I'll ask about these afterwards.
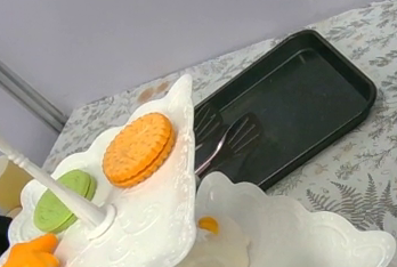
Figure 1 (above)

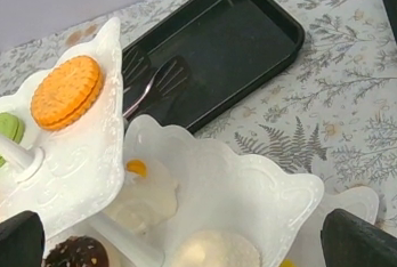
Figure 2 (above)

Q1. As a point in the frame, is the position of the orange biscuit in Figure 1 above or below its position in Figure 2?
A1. below

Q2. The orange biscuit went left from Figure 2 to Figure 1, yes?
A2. no

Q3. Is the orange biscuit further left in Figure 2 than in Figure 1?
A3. yes

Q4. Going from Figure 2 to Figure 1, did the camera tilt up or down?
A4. up

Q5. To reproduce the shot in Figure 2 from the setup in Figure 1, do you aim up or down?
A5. down

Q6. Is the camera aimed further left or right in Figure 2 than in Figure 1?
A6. right

